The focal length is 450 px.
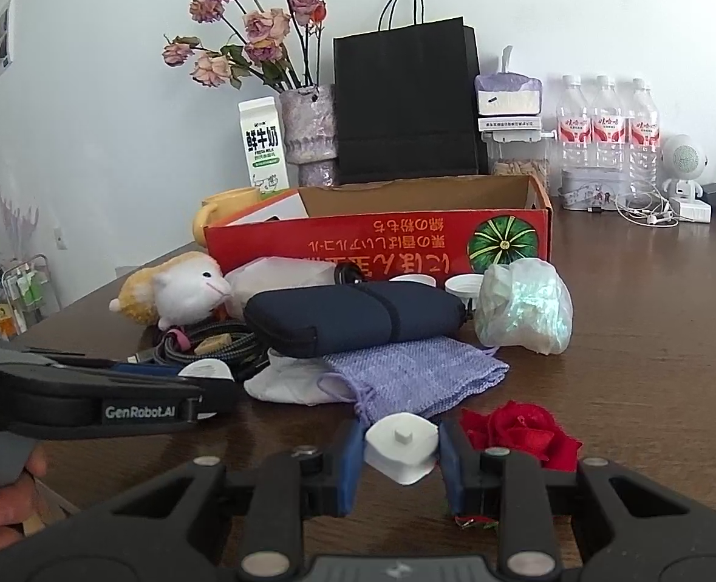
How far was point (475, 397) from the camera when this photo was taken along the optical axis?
0.237 m

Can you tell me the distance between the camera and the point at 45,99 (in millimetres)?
1312

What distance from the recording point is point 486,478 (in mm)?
91

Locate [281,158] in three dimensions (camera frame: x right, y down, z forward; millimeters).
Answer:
(-146, -249, 821)

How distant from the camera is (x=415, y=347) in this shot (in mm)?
268

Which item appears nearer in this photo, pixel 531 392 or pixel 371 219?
pixel 531 392

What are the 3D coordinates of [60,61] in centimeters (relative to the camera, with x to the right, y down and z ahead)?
(-108.7, -84.2, 120.9)

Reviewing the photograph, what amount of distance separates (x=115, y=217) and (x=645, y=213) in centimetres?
144.1

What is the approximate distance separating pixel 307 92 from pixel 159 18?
2.077 feet

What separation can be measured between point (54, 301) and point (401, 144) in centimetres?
174.2

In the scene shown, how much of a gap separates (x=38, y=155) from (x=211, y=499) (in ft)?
6.419

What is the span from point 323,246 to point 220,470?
0.325 meters

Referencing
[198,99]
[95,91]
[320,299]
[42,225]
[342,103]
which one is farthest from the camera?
[42,225]

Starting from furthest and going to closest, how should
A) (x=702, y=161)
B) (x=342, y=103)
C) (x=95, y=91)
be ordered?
(x=95, y=91)
(x=342, y=103)
(x=702, y=161)

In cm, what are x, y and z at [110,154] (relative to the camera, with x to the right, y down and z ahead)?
(-78.5, -44.1, 123.0)

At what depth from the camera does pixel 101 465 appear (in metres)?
0.218

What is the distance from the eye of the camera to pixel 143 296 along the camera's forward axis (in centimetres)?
37.5

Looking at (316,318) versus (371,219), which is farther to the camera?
(371,219)

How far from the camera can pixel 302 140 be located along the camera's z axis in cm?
81.4

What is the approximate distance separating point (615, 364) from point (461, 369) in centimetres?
10.0

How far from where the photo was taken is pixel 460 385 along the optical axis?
22.9 centimetres

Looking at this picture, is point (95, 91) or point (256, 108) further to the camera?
point (95, 91)

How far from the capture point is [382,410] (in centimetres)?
21.4
